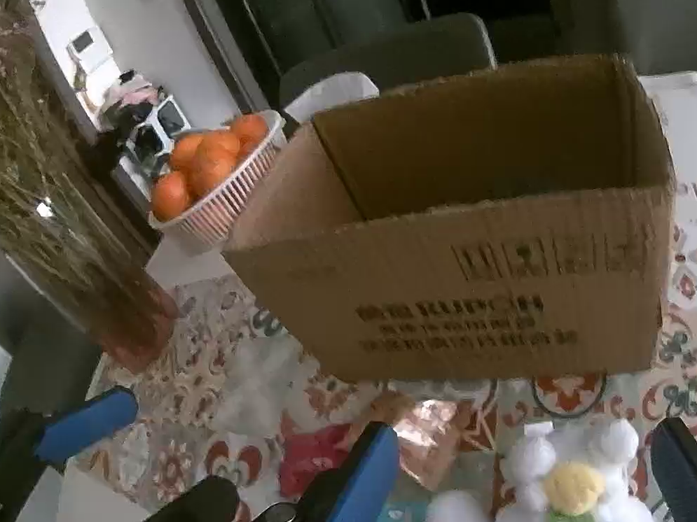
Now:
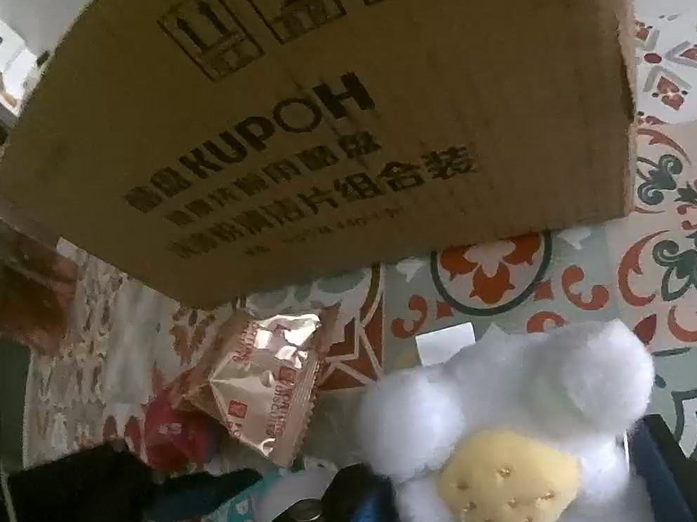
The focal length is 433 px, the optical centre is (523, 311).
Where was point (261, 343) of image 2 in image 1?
[423, 415]
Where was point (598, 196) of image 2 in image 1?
[636, 357]
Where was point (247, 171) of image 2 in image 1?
[455, 319]
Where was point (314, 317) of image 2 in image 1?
[454, 405]
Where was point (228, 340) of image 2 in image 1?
[401, 410]
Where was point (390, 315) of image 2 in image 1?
[503, 411]
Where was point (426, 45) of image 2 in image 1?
[577, 293]
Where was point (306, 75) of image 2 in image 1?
[516, 291]
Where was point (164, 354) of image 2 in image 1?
[297, 406]
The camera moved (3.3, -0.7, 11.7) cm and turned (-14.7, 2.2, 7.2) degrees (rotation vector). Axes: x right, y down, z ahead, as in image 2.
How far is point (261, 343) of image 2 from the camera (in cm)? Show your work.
In image 1: (423, 415)
Lens distortion: too large to triangulate
Depth by eye ≈ 14.1 cm
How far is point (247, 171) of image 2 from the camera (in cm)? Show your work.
In image 1: (455, 319)
Lens distortion: too large to triangulate
Depth by eye ≈ 10.2 cm
